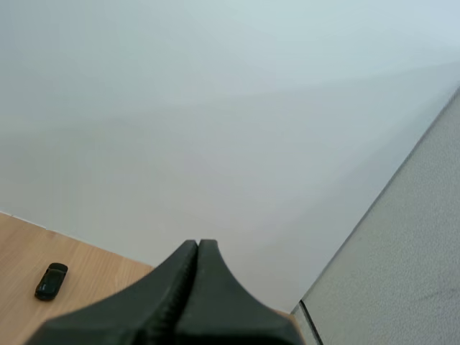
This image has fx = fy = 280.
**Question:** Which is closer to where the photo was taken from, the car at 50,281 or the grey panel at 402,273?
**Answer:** car

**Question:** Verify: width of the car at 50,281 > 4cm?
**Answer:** no

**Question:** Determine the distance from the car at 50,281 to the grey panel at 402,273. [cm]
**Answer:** 54.7

